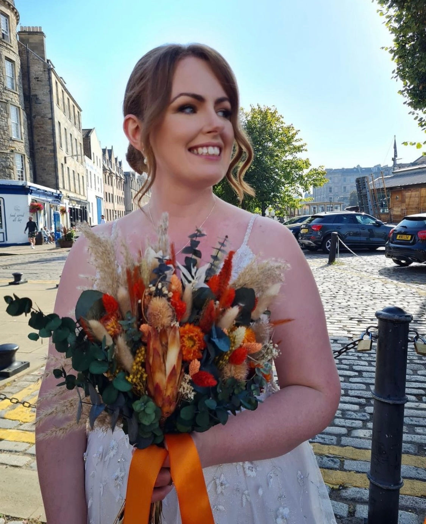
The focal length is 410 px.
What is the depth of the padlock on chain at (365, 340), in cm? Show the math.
Endpoints: (367, 330), (363, 352)
Real span ≈ 13.3 cm
Span in the image = √((367 - 363)² + (352 - 330)²) = 22 px
Depth = focal length · real span / span in the image = 410 · 13.3 / 22 = 247.9 cm
